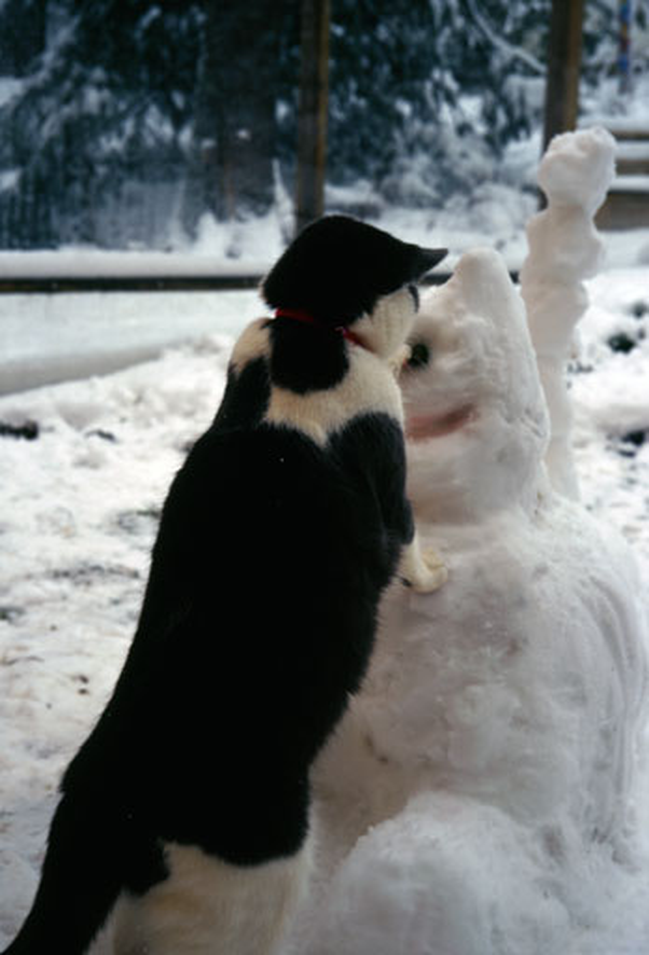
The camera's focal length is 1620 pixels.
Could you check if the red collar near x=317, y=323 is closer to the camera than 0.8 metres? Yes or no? No.
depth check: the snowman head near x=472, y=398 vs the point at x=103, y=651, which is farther The point at x=103, y=651, it's more distant.
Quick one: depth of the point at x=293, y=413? About 112.9 centimetres from the camera.
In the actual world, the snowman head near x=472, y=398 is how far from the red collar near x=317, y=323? Close to 16.4 centimetres.
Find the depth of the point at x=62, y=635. It's 176.9 centimetres away.
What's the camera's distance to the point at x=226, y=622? The camera is 108.5 centimetres from the point at x=226, y=622.
